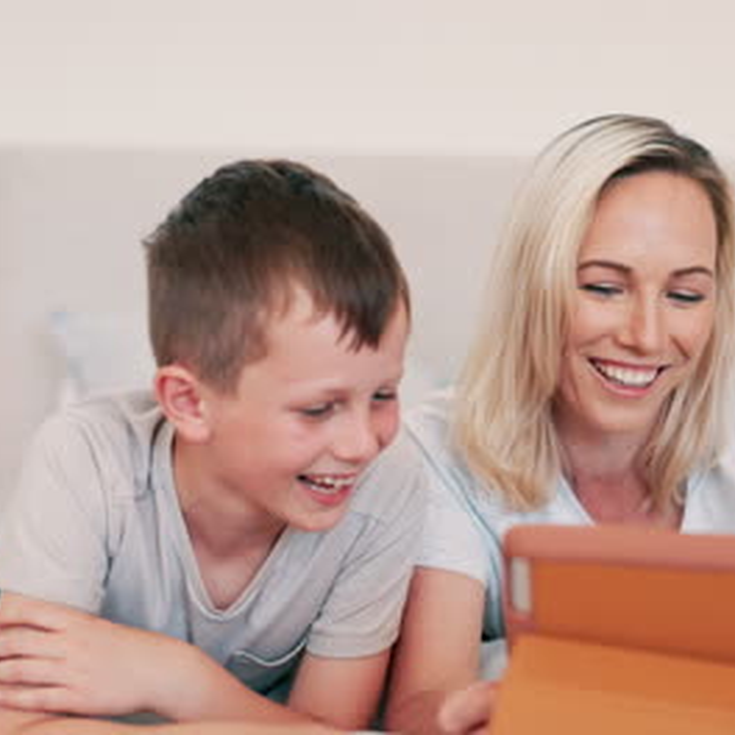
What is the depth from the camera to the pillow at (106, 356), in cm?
230.9
